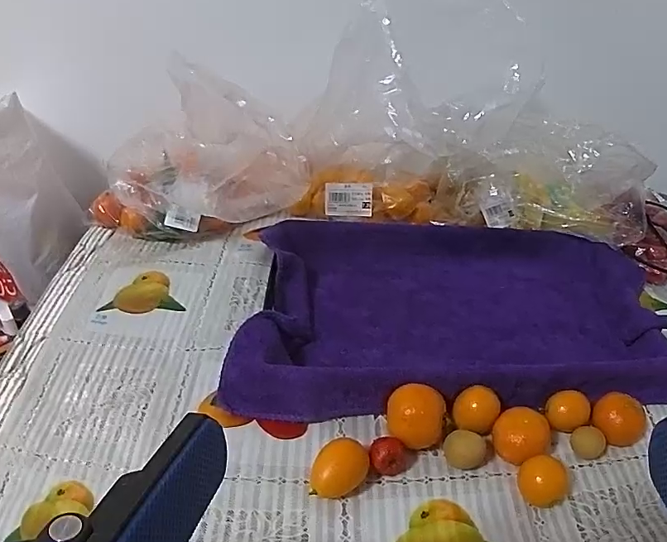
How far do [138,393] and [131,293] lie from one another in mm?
129

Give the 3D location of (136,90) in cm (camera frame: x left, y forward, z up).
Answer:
(27.3, 62.0, 23.6)

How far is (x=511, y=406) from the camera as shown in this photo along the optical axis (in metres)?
0.347

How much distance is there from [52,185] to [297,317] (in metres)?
0.409

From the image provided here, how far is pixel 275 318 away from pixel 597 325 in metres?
0.286

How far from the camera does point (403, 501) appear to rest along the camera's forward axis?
0.968 feet

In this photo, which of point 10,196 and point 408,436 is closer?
point 408,436

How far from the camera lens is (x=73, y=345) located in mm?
405

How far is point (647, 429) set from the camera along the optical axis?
32.7cm

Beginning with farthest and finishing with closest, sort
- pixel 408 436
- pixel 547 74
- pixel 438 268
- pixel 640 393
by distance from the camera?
pixel 547 74 > pixel 438 268 > pixel 640 393 > pixel 408 436

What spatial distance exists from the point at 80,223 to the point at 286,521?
20.32 inches

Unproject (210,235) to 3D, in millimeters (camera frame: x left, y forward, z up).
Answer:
(135, 544, 38)

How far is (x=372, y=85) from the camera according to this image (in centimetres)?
40.7

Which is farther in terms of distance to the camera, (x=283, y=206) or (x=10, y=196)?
(x=10, y=196)

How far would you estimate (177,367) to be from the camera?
39.0 cm

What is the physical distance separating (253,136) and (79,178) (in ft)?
1.280

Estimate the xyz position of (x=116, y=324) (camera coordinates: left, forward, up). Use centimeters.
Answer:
(19.7, 42.8, -4.7)

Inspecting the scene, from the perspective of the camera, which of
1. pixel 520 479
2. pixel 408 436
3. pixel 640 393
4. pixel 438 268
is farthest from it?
pixel 438 268

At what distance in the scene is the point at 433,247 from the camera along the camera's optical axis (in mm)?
506

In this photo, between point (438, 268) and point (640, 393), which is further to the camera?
point (438, 268)

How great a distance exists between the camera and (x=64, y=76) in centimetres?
60.6

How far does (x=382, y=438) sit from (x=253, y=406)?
95mm

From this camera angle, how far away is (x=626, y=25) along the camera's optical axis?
1.718 feet
